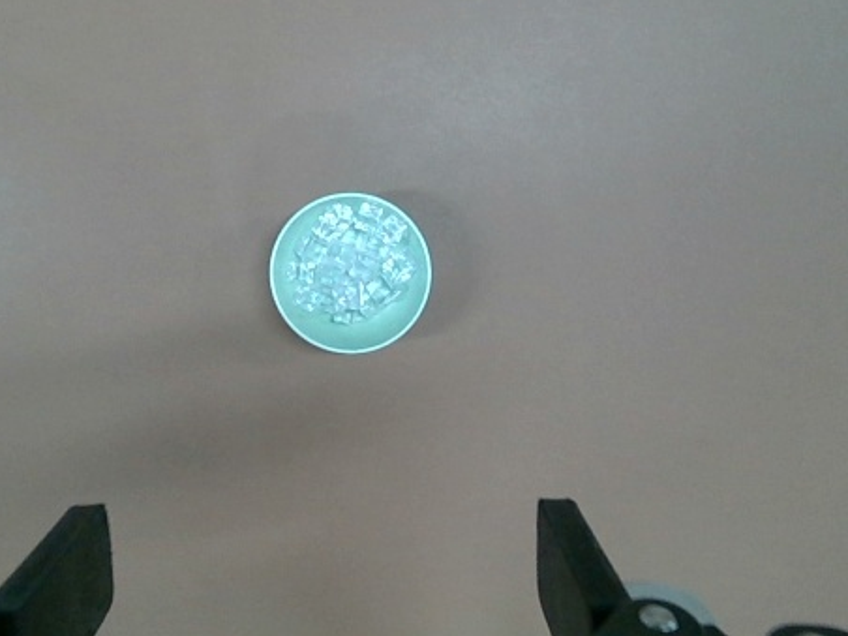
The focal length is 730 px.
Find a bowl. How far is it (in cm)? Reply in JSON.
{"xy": [361, 336], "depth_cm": 62.3}
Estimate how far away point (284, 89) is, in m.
0.64
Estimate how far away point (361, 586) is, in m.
0.68
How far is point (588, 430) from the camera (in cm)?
65.8
